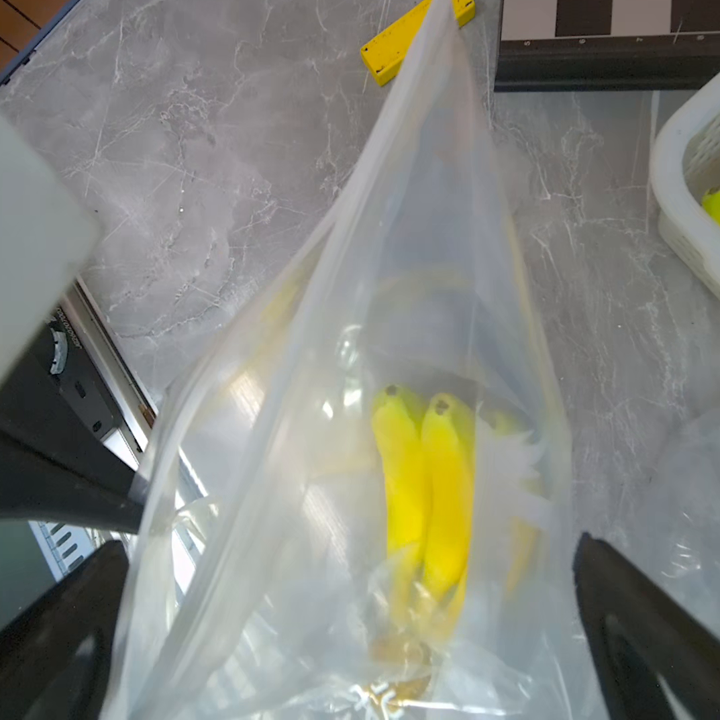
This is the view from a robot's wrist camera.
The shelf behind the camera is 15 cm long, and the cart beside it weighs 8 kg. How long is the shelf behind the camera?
15 cm
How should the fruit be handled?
Hold it gently and avoid squeezing, since it can bruise easily.
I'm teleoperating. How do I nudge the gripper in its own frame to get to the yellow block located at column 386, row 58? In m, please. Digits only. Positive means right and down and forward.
0.023, -0.094, 0.347
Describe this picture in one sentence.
A clear plastic bag with yellow bananas inside is seen from above a grey marbled surface, with dark gripper parts at the lower edges and part of a white basket on the right.
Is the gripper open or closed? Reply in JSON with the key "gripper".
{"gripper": "open"}
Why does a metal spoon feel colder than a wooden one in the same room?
Metal conducts heat away from your hand faster than wood does.
